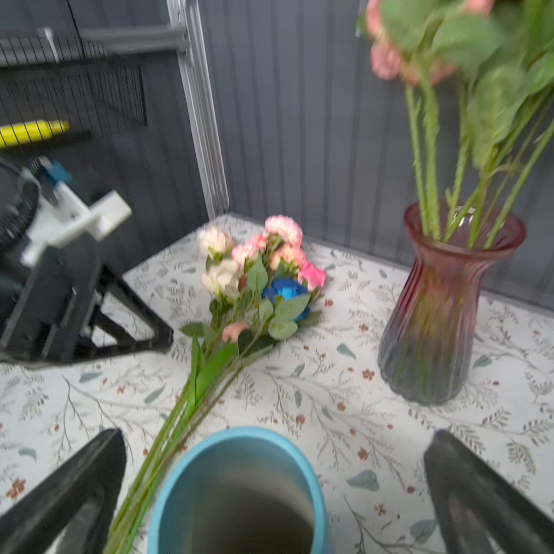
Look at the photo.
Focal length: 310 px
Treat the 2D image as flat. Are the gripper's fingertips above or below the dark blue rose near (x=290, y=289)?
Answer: below
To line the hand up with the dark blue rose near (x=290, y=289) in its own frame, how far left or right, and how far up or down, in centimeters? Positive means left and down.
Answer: [-1.5, 14.7]
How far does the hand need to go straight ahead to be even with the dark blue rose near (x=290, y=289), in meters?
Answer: 0.351
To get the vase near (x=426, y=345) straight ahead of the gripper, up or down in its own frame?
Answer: down
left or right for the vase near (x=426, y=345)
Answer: right
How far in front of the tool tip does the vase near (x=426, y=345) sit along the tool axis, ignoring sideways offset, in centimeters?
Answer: 20.0
